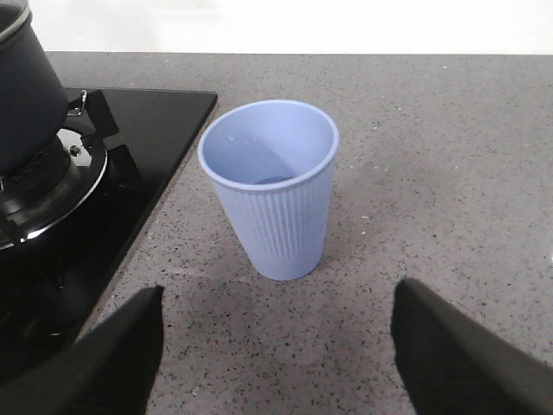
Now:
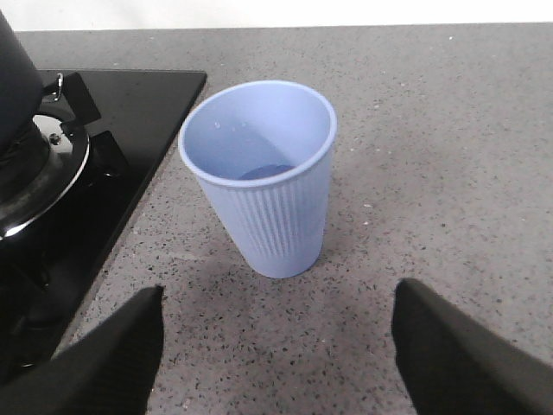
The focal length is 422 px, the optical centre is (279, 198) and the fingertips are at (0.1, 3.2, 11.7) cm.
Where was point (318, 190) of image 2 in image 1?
[321, 197]
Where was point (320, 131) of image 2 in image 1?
[323, 146]
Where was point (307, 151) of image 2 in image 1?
[311, 163]
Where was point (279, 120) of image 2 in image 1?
[287, 135]
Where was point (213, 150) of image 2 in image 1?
[228, 159]
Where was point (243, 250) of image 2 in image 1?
[250, 252]
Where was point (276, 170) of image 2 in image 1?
[283, 179]
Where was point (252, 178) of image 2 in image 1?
[263, 183]
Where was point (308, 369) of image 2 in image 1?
[307, 362]
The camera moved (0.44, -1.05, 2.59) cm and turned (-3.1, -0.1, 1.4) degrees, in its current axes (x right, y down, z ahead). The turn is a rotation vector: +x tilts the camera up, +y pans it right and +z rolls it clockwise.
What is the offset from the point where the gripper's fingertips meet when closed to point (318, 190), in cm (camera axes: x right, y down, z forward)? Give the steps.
Same point in image 1: (321, 197)
Lens distortion: small
With the camera's turn undone = (321, 197) rotated by (3.1, 0.1, -1.4) degrees = (321, 173)
Shift in y = 173 - 190 = -17 px
Pixels from centre = 173 - 198 = -25 px
Depth = (focal length * move down - pixels from centre * move ahead) / shift = (422 * (-1.05) - (-25) * 2.59) / (-17) = (-443.1 - (-64.75)) / (-17) = -378.35 / (-17) = 22.3 cm
Right of the camera = (x - centre x) * depth / focal length = (318 - 279) * 22.3 / 422 = 2.1 cm
Down from the camera = (y - centre y) * depth / focal length = (190 - 198) * 22.3 / 422 = -0.4 cm
Offset = (right, down, depth) - fingertips = (2.1, -0.4, 22.3) - (0.1, 3.2, 11.7) = (2.0, -3.6, 10.6) cm
If I closed now, would that point be between the fingertips? no
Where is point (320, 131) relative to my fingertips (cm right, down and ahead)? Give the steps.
Same point in image 1: (323, 146)
Lens distortion: small
With the camera's turn undone = (323, 146) rotated by (3.1, 0.1, -1.4) degrees = (323, 122)
Shift in y = 122 - 131 = -9 px, too small to triangulate
Estimated depth ≈ 23.3 cm
Right of the camera = (x - centre x) * depth / focal length = (320 - 279) * 23.3 / 422 = 2.3 cm
Down from the camera = (y - centre y) * depth / focal length = (131 - 198) * 23.3 / 422 = -3.7 cm
Offset = (right, down, depth) - fingertips = (2.3, -3.7, 23.3) - (0.1, 3.2, 11.7) = (2.2, -6.9, 11.6) cm
If I closed now, would that point be between the fingertips? no
